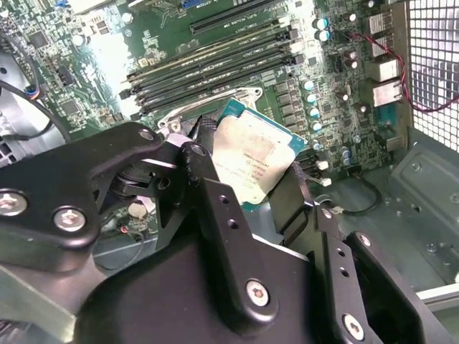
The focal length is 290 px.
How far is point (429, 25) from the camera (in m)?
0.184
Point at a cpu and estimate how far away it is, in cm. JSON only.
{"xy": [251, 161], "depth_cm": 14.8}
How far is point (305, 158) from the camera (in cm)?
28.9
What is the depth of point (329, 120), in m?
0.275
